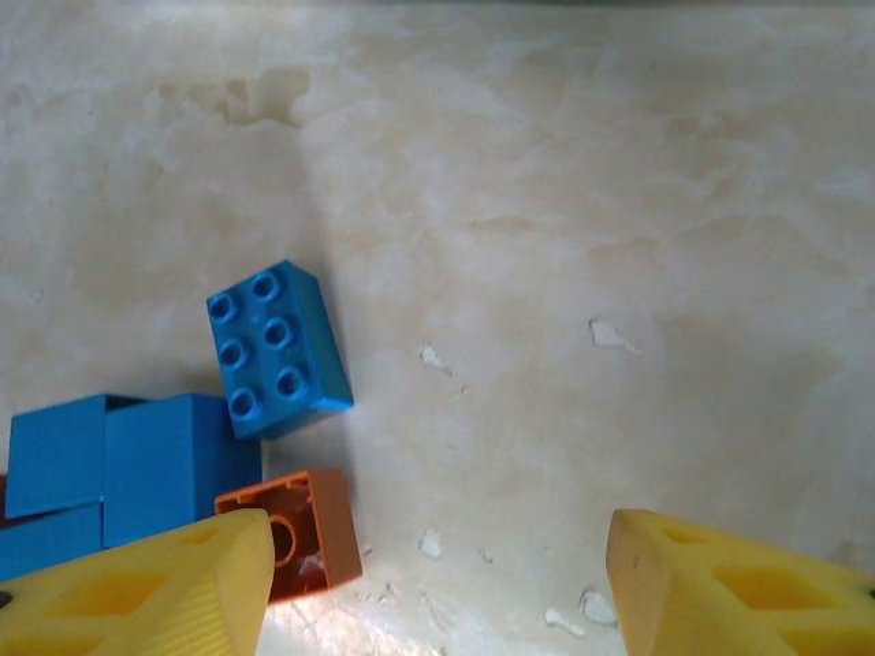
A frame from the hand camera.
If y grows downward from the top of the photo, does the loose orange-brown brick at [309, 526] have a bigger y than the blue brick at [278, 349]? yes
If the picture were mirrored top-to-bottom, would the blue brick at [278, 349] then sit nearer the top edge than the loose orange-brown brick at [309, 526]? no
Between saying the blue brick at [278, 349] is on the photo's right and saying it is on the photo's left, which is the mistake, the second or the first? the first
